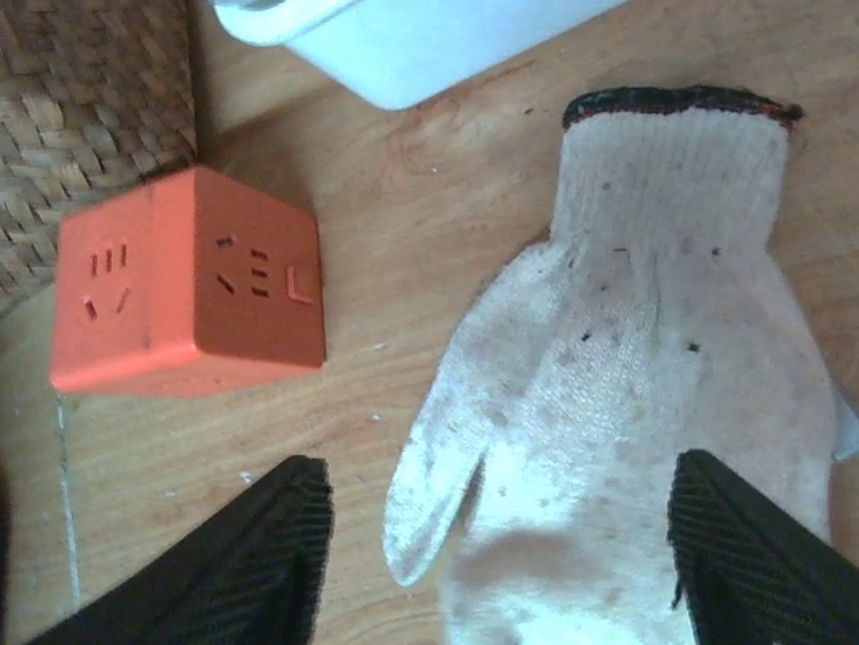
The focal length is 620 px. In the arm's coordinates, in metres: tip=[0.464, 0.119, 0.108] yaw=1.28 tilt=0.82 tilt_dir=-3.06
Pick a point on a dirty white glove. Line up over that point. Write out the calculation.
Dirty white glove: at (641, 336)
Going straight down, the gripper lands at: (604, 468)
Gap right in the image ≈ 0.012 m
Gap up in the image ≈ 0.034 m
Image right, in the arm's axes = (cos(yaw), sin(yaw)) = (cos(1.28), sin(1.28)) = (0.287, 0.958)
Image up, in the arm's axes = (-sin(yaw), cos(yaw)) = (-0.958, 0.287)
Move = gap right × image right + gap up × image up = 0.012 × (0.287, 0.958) + 0.034 × (-0.958, 0.287) = (-0.029, 0.021) m
New position = tip + move = (0.464, 0.119) + (-0.029, 0.021) = (0.435, 0.140) m
Distance to move = √((-0.029)² + 0.021²) = 0.036 m
Already lined up (within 0.02 m)? 0.036 ≥ 0.02, so no
